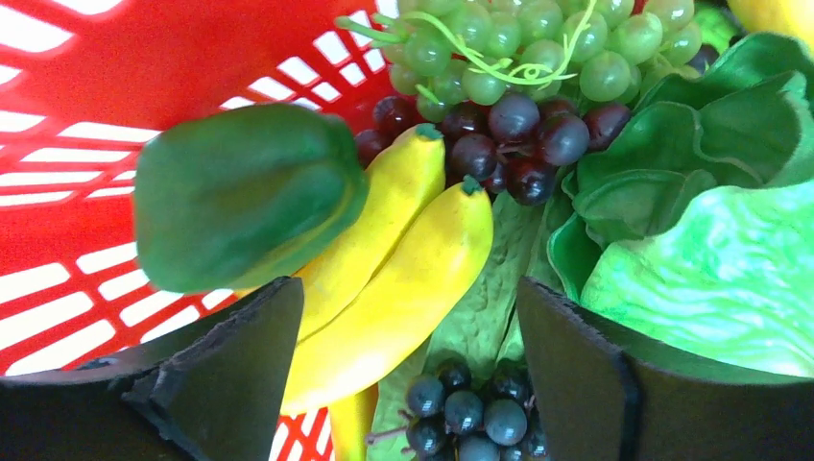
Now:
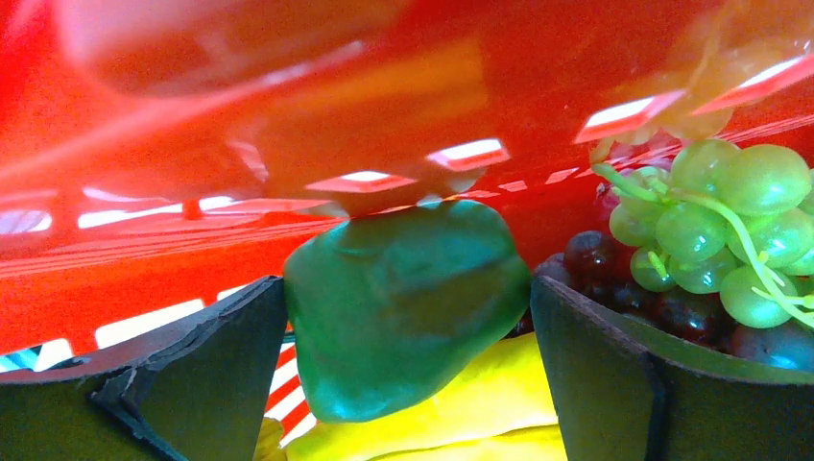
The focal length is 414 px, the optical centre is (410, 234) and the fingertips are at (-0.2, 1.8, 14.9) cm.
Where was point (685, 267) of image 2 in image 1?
[442, 84]
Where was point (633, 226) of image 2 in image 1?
[406, 75]
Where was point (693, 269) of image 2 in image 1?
[444, 82]
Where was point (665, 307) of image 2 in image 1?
[446, 123]
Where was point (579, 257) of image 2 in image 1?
[383, 119]
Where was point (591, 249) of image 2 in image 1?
[390, 109]
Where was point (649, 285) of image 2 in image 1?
[436, 118]
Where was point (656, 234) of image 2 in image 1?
[411, 67]
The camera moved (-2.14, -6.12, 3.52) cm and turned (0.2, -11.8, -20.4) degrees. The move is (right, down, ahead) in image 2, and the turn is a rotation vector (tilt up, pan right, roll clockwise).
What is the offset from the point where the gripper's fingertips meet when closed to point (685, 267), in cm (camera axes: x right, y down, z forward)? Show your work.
Match in image 1: (442, 84)
Lens distortion: small
Without the rotation = (442, 84) rotated by (-0.2, 11.8, 20.4) degrees = (582, 115)
Shift in y = 115 - 267 = -152 px
Pixels from centre = 115 - 234 = -119 px
Depth = (focal length * move down - pixels from centre * move ahead) / shift = (414 * (-6.12) - (-119) * 3.52) / (-152) = (-2533.68 - (-418.88)) / (-152) = -2114.8 / (-152) = 13.9 cm
Right of the camera ≈ 9.4 cm
Down from the camera ≈ 1.1 cm
Offset = (right, down, depth) - fingertips = (9.4, 1.1, 13.9) - (-0.2, 1.8, 14.9) = (9.6, -0.7, -1.0) cm
Would the fingertips close on that exact spot? no
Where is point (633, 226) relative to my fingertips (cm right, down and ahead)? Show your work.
Match in image 1: (406, 75)
Lens distortion: small
Without the rotation = (406, 75) rotated by (-0.2, 11.8, 20.4) degrees = (548, 96)
Shift in y = 96 - 226 = -130 px
Pixels from centre = 96 - 234 = -138 px
Depth = (focal length * move down - pixels from centre * move ahead) / shift = (414 * (-6.12) - (-138) * 3.52) / (-130) = (-2533.68 - (-485.76)) / (-130) = -2047.92 / (-130) = 15.8 cm
Right of the camera = (x - centre x) * depth / focal length = (633 - 410) * 15.8 / 414 = 8.5 cm
Down from the camera = (y - centre y) * depth / focal length = (226 - 234) * 15.8 / 414 = -0.3 cm
Offset = (right, down, depth) - fingertips = (8.5, -0.3, 15.8) - (-0.2, 1.8, 14.9) = (8.7, -2.1, 0.9) cm
Would the fingertips close on that exact spot? no
